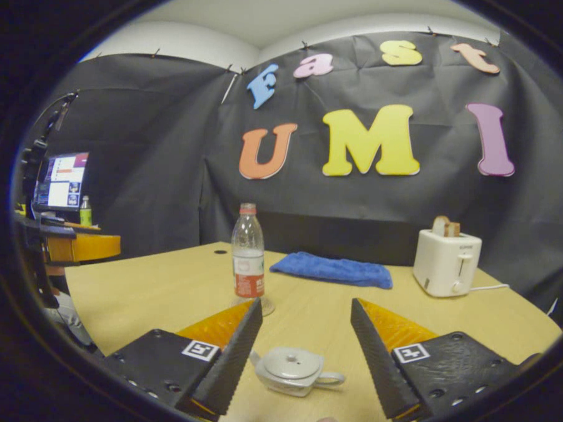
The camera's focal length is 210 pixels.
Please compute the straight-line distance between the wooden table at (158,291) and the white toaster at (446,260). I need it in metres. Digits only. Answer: 0.680
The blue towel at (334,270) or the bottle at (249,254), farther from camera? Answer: blue towel
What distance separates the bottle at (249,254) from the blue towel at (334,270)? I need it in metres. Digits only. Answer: 0.323
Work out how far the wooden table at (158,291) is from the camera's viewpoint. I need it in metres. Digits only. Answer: 0.380
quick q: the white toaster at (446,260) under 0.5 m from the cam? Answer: Yes.
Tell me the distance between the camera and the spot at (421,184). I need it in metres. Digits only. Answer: 0.523
